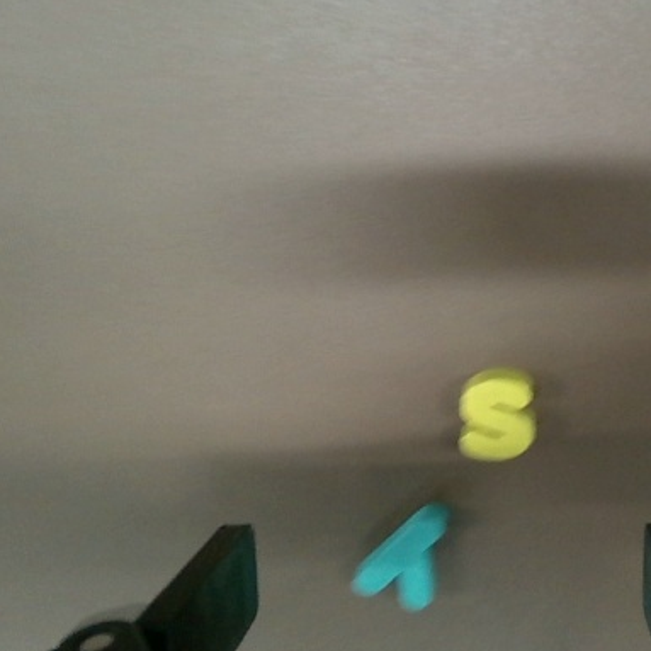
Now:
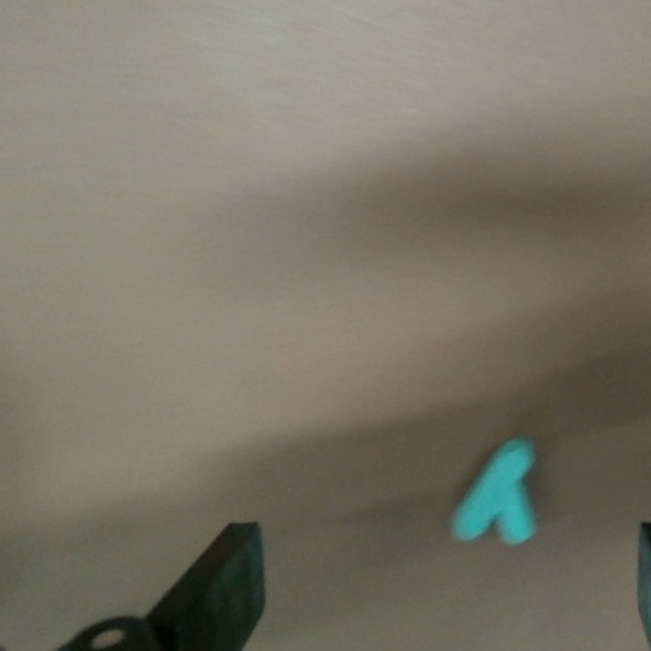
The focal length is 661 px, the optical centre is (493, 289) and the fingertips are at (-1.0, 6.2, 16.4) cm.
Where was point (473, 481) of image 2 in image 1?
[383, 538]
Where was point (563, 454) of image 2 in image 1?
[478, 530]
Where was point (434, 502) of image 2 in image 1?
[339, 549]
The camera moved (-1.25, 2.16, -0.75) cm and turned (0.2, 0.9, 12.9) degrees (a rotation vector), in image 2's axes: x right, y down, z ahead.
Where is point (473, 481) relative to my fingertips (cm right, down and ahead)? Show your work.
In image 1: (383, 538)
Lens distortion: small
With the camera's turn undone = (383, 538) rotated by (-0.2, -0.9, -12.9) degrees = (431, 561)
Disparity in y = 561 - 481 = 80 px
Pixels from centre = 561 - 289 = 272 px
Depth = (focal length * move down - pixels from centre * move ahead) / disparity = (661 * 2.16 - 272 * (-0.75)) / 80 = (1427.76 - (-204)) / 80 = 1631.76 / 80 = 20.4 cm
Right of the camera = (x - centre x) * depth / focal length = (473 - 493) * 20.4 / 661 = -0.6 cm
Down from the camera = (y - centre y) * depth / focal length = (481 - 289) * 20.4 / 661 = 5.9 cm
From the fingertips = (right, down, depth) - fingertips = (-0.6, 5.9, 20.4) - (-1.0, 6.2, 16.4) = (0.4, -0.3, 4.0) cm
Is that point where the fingertips would close? no
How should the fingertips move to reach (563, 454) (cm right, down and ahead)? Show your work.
In image 1: (478, 530)
Lens distortion: small
With the camera's turn undone = (478, 530) rotated by (-0.2, -0.9, -12.9) degrees = (522, 531)
Disparity in y = 531 - 454 = 77 px
Pixels from centre = 531 - 289 = 242 px
Depth = (focal length * move down - pixels from centre * move ahead) / disparity = (661 * 2.16 - 242 * (-0.75)) / 77 = (1427.76 - (-181.5)) / 77 = 1609.26 / 77 = 20.9 cm
Right of the camera = (x - centre x) * depth / focal length = (563 - 493) * 20.9 / 661 = 2.2 cm
Down from the camera = (y - centre y) * depth / focal length = (454 - 289) * 20.9 / 661 = 5.2 cm
From the fingertips = (right, down, depth) - fingertips = (2.2, 5.2, 20.9) - (-1.0, 6.2, 16.4) = (3.2, -1.0, 4.5) cm
Is that point where the fingertips would close? no
